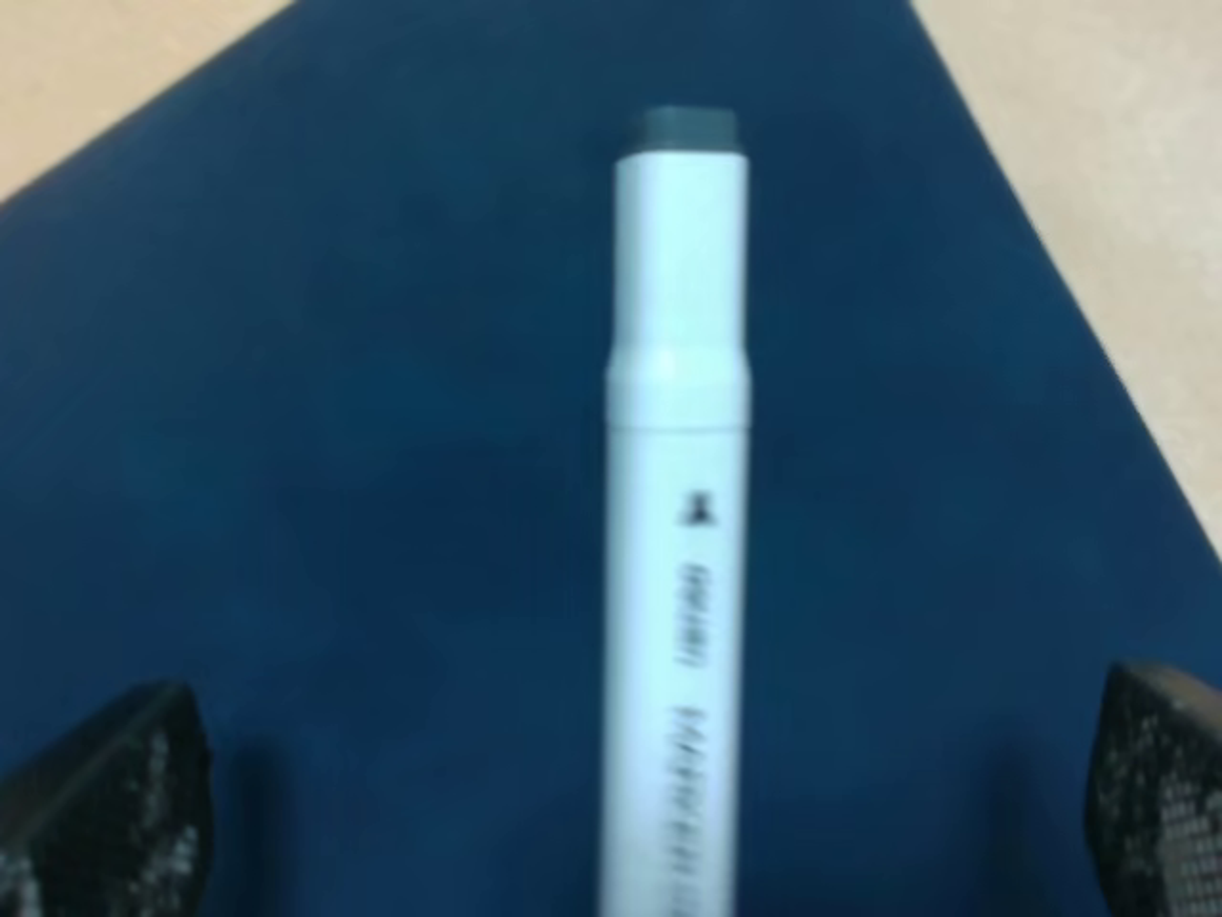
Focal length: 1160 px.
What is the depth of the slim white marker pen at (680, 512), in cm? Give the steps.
Actual size ≈ 1.7 cm
Opposite edges: (607, 511), (745, 513)
Size in the image = sqrt((745 - 607)^2 + (513 - 511)^2) = 138 px
Depth = focal length * actual size / size in the image = 1160 * 1.7 / 138 = 14.3 cm
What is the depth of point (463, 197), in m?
0.142
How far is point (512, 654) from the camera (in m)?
0.150
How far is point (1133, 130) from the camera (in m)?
0.167
